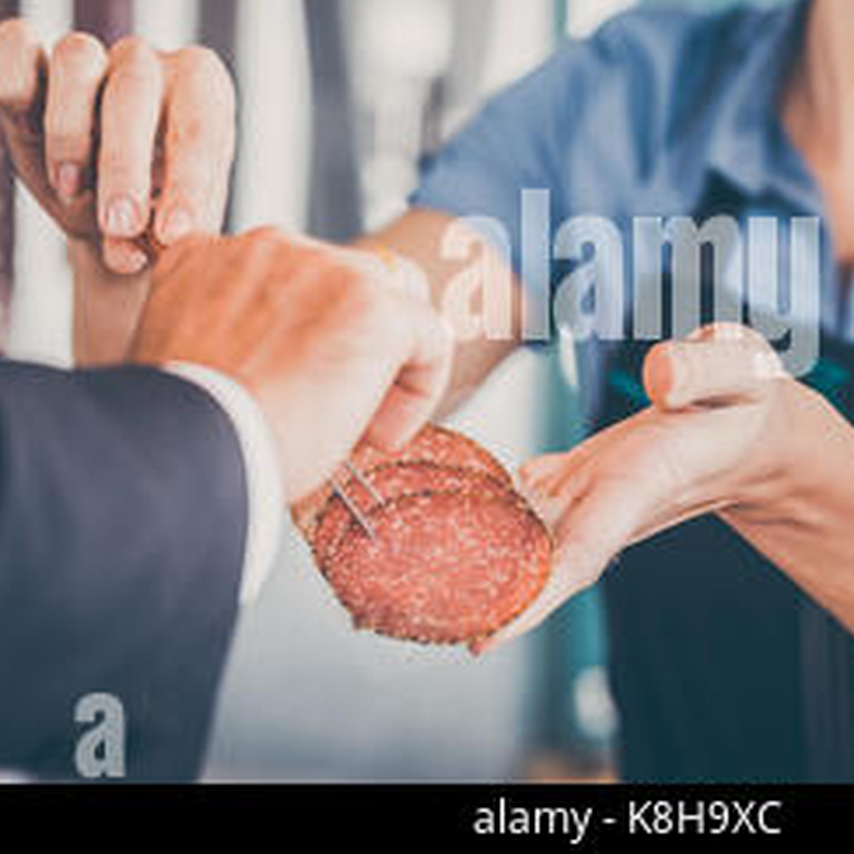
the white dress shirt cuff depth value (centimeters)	80.7
